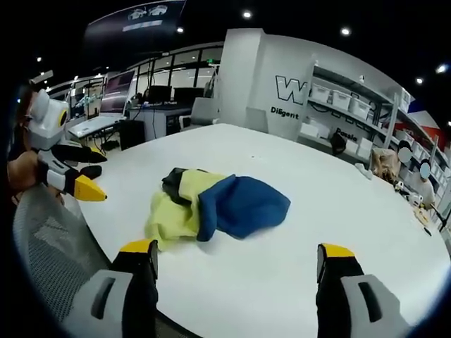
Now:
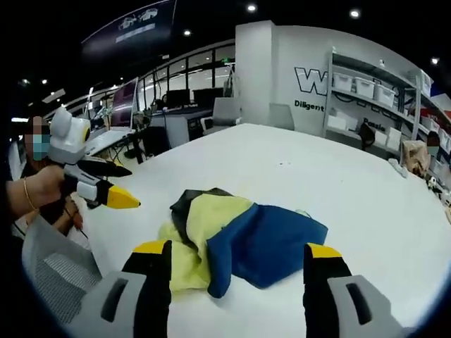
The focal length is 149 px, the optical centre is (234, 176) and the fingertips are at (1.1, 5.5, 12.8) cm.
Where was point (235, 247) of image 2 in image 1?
[218, 205]
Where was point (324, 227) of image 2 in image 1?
[287, 199]
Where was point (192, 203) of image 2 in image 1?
[183, 174]
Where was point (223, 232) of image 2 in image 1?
[210, 189]
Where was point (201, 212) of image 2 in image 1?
[191, 179]
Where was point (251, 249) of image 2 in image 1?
[229, 208]
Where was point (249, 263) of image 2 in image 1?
[228, 219]
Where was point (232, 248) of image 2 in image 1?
[216, 204]
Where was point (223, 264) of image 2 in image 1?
[210, 211]
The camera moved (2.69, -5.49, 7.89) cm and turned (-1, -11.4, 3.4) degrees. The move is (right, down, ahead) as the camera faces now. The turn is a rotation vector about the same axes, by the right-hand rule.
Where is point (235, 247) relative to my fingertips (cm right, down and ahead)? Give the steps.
Same point in image 1: (218, 205)
Lens distortion: too large to triangulate
Estimated depth ≈ 20.4 cm
Right of the camera ≈ 0.3 cm
Down from the camera ≈ 10.6 cm
From the fingertips = (right, down, depth) − fingertips = (0.3, 10.6, 20.4) − (1.1, 5.5, 12.8) = (-0.8, 5.1, 7.6) cm
Between the fingers? no
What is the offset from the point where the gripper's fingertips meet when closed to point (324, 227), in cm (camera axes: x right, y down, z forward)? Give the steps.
Same point in image 1: (287, 199)
Lens distortion: too large to triangulate
Estimated depth ≈ 23.3 cm
Right of the camera ≈ 17.2 cm
Down from the camera ≈ 9.7 cm
From the fingertips = (right, down, depth) − fingertips = (17.2, 9.7, 23.3) − (1.1, 5.5, 12.8) = (16.1, 4.2, 10.5) cm
Between the fingers? no
